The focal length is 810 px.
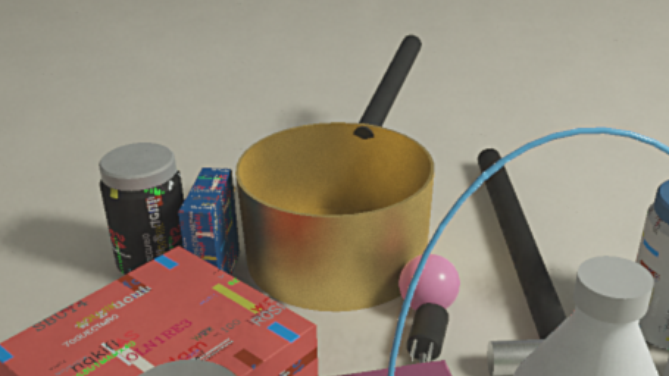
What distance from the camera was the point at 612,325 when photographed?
33.0cm

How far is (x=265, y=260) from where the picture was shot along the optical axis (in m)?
0.673

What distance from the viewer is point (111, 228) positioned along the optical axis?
69.3 cm

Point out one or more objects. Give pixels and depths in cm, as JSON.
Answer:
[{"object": "charger", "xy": [428, 332], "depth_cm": 60.4}, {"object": "jar", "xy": [141, 203], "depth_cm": 66.7}, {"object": "pot", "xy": [337, 184], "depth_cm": 79.5}, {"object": "ball", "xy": [431, 282], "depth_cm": 63.6}]

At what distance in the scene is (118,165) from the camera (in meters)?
0.674

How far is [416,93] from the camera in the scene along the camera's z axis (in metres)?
1.060

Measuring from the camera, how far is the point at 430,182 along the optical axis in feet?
2.183
